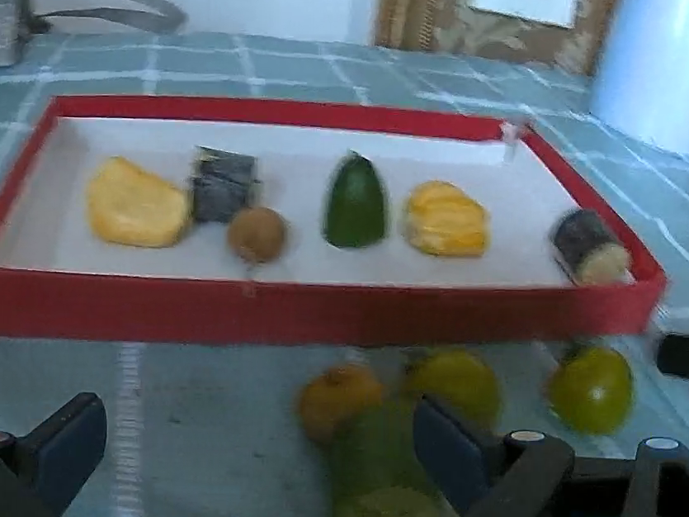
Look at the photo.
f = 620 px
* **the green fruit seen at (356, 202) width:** 2.9 cm
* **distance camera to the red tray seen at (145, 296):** 22.3 cm
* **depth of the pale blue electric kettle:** 52.4 cm
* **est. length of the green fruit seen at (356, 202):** 4.5 cm
